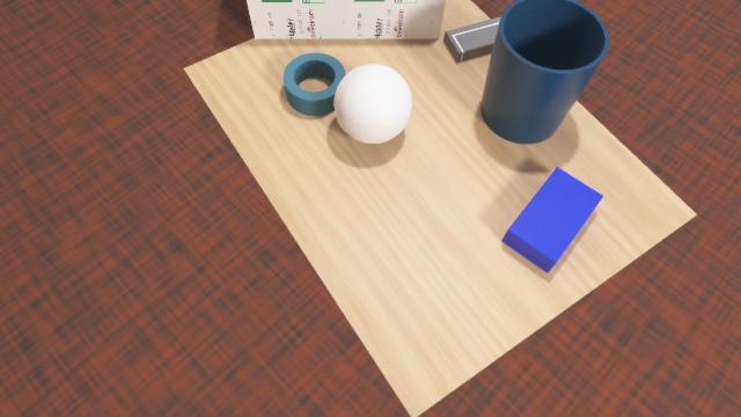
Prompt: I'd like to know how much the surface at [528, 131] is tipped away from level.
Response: 86°.

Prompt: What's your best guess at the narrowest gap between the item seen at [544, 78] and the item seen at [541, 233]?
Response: 3.1 centimeters.

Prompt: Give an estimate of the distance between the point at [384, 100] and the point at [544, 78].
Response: 10.4 centimeters.

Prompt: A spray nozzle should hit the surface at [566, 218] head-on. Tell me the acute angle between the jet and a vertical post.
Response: 0°.

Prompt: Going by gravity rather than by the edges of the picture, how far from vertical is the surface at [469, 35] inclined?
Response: 90°.

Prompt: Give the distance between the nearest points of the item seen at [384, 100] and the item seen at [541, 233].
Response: 10.1 centimeters.

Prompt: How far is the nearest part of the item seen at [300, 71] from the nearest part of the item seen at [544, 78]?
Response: 10.6 centimeters.

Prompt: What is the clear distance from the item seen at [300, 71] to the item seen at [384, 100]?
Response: 0.6 centimeters.

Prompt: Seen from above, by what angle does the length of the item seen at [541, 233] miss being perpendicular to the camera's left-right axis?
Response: 37°.

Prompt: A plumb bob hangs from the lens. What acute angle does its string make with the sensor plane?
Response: 61°.

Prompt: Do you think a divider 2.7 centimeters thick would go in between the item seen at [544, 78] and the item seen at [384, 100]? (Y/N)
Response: Y.

